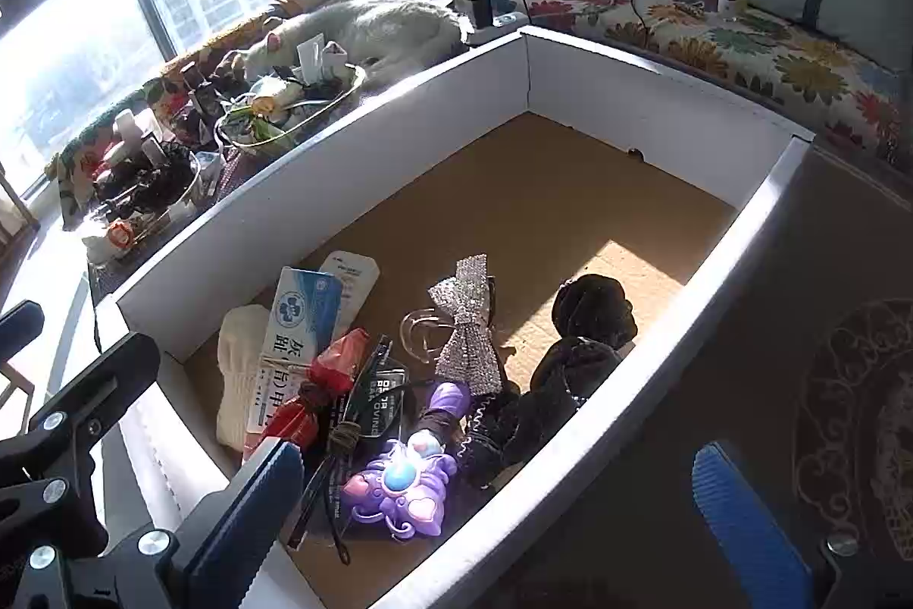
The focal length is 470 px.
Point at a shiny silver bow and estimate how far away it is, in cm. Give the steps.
Pixel: (467, 360)
Opposite edges: (456, 272), (470, 390)
Apparent span = sqrt((470 - 456)^2 + (390 - 272)^2) = 119 px
Physical span ≈ 7.3 cm
Depth = focal length * physical span / apparent span = 470 * 7.3 / 119 = 28.8 cm
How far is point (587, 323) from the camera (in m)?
0.284
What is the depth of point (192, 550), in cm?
6.2
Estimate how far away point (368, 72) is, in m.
0.716
